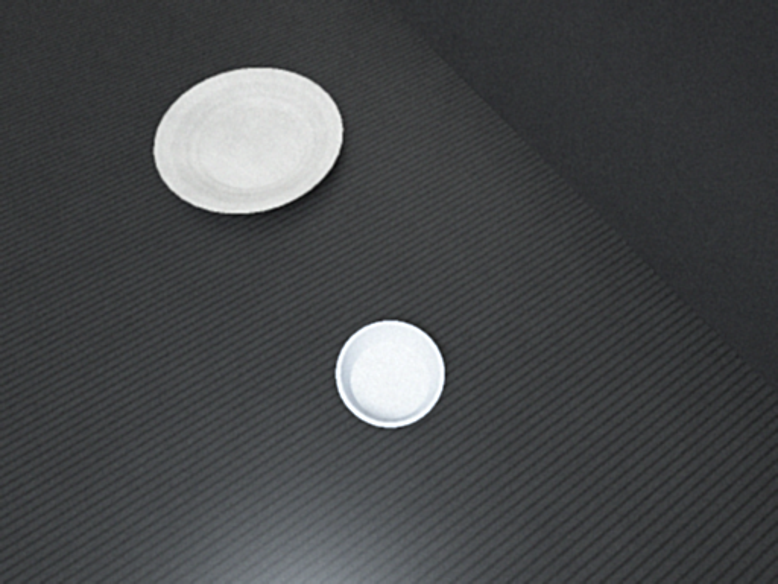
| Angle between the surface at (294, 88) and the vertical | 67 degrees |
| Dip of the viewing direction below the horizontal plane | 66 degrees |
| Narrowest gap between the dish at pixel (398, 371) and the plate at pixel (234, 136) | 0.18m |
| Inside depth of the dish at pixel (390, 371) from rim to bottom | 0.03m |
